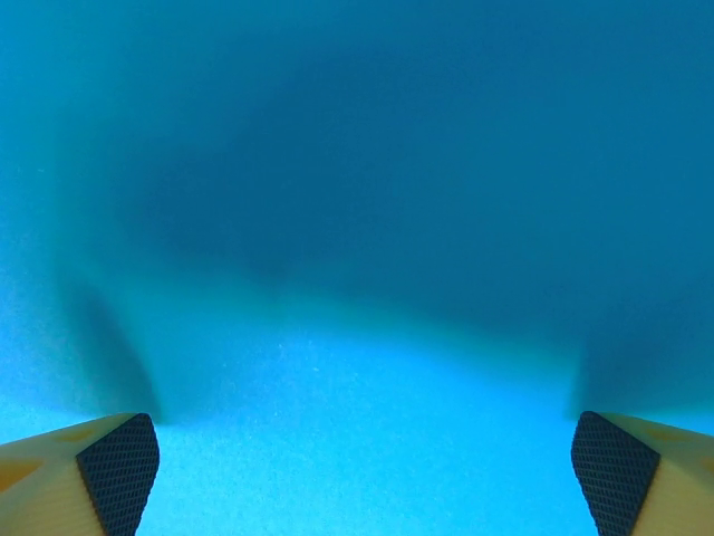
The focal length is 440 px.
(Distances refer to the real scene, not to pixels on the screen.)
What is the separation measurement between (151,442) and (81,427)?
0.015 meters

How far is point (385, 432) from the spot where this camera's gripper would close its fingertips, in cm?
1.1

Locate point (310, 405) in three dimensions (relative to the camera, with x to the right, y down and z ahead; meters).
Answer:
(-0.011, 0.030, 0.099)

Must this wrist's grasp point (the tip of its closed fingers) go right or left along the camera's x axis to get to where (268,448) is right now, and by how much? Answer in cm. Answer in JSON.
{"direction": "left", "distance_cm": 2.3}

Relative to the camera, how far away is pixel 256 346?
0.091m

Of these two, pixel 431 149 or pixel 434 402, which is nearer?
pixel 431 149

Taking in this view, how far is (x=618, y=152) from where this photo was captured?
72 mm

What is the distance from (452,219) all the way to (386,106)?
0.074ft

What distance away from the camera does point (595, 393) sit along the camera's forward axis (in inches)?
3.82

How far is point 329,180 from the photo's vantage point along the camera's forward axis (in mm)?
75

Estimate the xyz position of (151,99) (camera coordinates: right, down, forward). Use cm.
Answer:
(-3.3, -2.7, 6.9)

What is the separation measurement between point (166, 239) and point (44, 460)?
1.60 inches

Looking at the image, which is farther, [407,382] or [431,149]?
[407,382]

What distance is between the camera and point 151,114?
70mm

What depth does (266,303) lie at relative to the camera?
8.6cm

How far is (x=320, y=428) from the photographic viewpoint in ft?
0.334

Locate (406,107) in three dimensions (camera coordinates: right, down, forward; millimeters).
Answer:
(8, -26, 69)

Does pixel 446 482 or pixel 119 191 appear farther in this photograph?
pixel 446 482

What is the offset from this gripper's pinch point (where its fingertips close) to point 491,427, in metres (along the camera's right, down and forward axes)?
(0.030, 0.001, 0.009)

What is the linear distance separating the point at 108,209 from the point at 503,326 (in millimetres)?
78

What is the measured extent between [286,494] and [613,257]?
0.095 m

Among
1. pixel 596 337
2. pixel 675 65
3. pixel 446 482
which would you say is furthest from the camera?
pixel 446 482

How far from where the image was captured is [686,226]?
0.078 meters

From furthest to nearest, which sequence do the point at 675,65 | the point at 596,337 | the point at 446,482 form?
the point at 446,482 → the point at 596,337 → the point at 675,65

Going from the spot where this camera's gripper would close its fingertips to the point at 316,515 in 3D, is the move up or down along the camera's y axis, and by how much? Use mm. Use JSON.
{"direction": "down", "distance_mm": 31}

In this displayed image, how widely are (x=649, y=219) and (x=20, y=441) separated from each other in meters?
0.118

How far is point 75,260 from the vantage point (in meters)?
0.082
